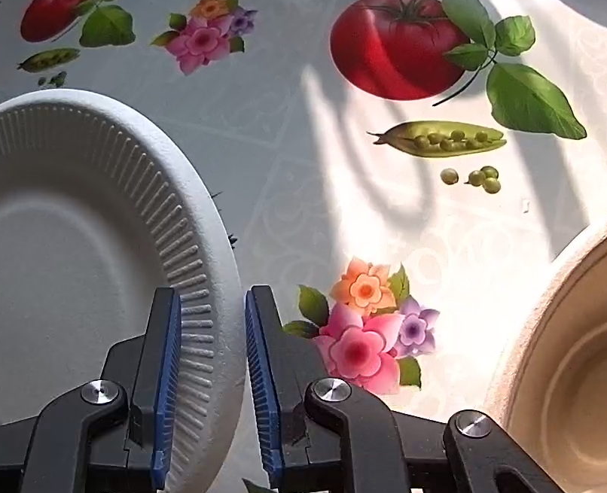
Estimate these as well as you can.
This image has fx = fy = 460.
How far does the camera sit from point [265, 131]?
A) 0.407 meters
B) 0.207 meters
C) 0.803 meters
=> B
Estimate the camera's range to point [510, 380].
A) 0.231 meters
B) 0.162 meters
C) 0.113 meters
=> C
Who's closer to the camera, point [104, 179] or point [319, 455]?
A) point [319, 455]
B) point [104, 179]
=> A
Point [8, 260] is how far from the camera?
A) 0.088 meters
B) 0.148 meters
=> B
